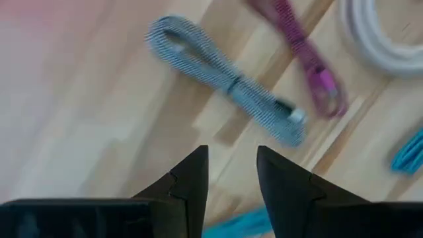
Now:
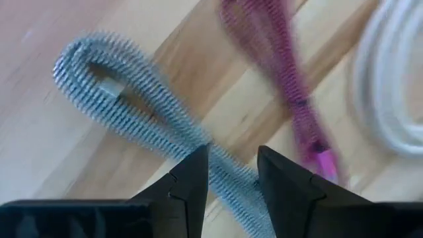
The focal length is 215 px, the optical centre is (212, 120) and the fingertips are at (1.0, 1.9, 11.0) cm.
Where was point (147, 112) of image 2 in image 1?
[200, 59]
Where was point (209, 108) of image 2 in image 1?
[238, 52]
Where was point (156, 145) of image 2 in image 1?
[208, 80]
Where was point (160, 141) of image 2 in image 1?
[211, 75]
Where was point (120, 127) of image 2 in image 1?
[185, 69]
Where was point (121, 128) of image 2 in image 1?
[186, 70]
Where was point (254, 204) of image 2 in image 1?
[278, 116]
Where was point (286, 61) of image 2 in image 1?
[285, 12]
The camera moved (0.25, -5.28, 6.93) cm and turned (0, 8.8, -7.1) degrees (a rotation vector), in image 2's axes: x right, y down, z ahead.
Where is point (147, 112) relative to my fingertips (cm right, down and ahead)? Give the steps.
Same point in image 1: (200, 59)
Lens distortion: small
Corrected for the turn = (200, 59) rotated by (0, -8.8, 7.1) degrees = (174, 55)
Shift in y = 55 - 112 = -57 px
Pixels from centre = 55 - 120 = -65 px
Depth = (focal length * move down - pixels from centre * move ahead) / shift = (215 * (-5.28) - (-65) * 6.93) / (-57) = (-1135.2 - (-450.45)) / (-57) = -684.75 / (-57) = 12.0 cm
Right of the camera = (x - centre x) * depth / focal length = (147 - 212) * 12.0 / 215 = -3.6 cm
Down from the camera = (y - centre y) * depth / focal length = (112 - 120) * 12.0 / 215 = -0.4 cm
From the fingertips = (right, down, depth) - fingertips = (-3.6, -0.4, 12.0) - (1.0, 1.9, 11.0) = (-4.6, -2.3, 1.0) cm
Would closing now pinch that exact spot? no
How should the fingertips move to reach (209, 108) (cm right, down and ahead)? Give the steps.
Same point in image 1: (238, 52)
Lens distortion: small
Corrected for the turn = (238, 52) rotated by (0, -8.8, 7.1) degrees = (213, 54)
Shift in y = 54 - 108 = -54 px
Pixels from centre = 54 - 120 = -66 px
Depth = (focal length * move down - pixels from centre * move ahead) / shift = (215 * (-5.28) - (-66) * 6.93) / (-54) = (-1135.2 - (-457.38)) / (-54) = -677.82 / (-54) = 12.6 cm
Right of the camera = (x - centre x) * depth / focal length = (209 - 212) * 12.6 / 215 = -0.2 cm
Down from the camera = (y - centre y) * depth / focal length = (108 - 120) * 12.6 / 215 = -0.7 cm
From the fingertips = (right, down, depth) - fingertips = (-0.2, -0.7, 12.6) - (1.0, 1.9, 11.0) = (-1.2, -2.6, 1.6) cm
Would closing now pinch that exact spot? no
